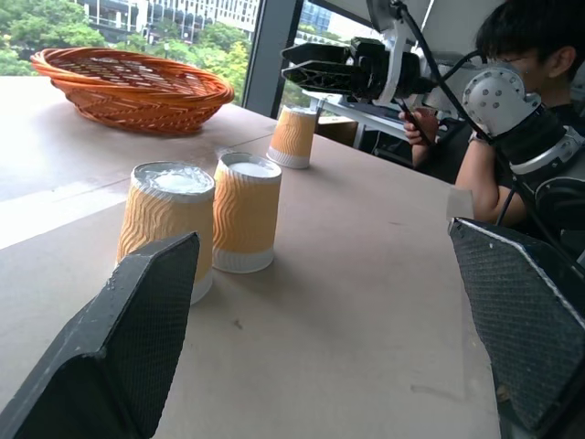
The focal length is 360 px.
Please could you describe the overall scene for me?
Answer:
A gripper's dark fingers frame a pale tabletop holding three upturned tan and white paper cups and an orange-brown wicker basket. Another robot arm reaches in from the right, near a dark-haired person. Large windows behind look out on greenery and buildings.
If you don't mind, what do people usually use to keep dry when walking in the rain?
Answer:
An umbrella or a raincoat
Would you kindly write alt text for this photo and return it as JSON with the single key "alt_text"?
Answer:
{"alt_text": "View between two dark gripper fingers of a tabletop with upside-down paper cups and a reddish-brown basket, with a robot arm and a person in the background."}
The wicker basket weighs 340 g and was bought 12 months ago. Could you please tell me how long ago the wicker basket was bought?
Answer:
The wicker basket was bought 12 months ago.
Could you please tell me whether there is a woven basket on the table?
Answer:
Yes, there is a woven basket on the table.
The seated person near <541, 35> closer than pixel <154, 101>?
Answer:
No
